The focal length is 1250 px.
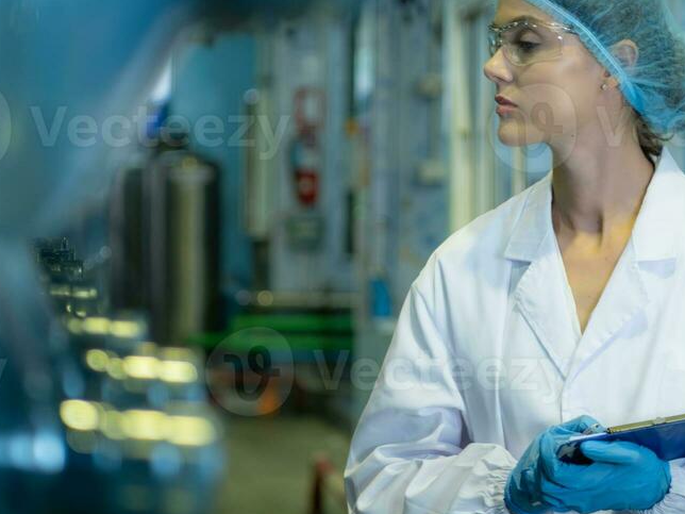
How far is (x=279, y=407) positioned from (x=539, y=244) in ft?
20.4

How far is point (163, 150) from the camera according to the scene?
709 cm

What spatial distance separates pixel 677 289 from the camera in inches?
51.3

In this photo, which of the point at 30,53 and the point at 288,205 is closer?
the point at 30,53

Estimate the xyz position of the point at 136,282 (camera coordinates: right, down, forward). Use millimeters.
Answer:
(-1147, 140, 7002)

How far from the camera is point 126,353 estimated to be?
3.93 m

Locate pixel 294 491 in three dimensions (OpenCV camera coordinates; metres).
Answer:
(-0.21, 1.02, 5.58)

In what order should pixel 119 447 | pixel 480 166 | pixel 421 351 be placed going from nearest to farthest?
pixel 421 351
pixel 119 447
pixel 480 166

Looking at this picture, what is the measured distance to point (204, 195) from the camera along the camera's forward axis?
24.2 ft

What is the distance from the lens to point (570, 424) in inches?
46.6

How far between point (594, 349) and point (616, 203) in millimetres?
183

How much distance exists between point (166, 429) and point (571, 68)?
2.71m

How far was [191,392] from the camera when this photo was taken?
564 centimetres

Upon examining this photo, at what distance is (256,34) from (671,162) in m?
5.74

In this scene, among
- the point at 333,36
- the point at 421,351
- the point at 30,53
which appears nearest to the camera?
the point at 421,351

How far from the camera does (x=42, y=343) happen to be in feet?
4.91

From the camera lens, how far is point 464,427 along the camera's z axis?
138 centimetres

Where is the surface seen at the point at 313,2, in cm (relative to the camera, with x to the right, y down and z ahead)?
(-15, -130, 634)

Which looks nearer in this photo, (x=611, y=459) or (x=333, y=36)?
(x=611, y=459)

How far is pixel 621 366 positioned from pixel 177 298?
20.1 feet

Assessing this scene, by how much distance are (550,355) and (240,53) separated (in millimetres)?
5923

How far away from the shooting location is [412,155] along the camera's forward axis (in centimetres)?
505

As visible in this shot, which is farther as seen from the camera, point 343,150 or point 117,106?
point 343,150
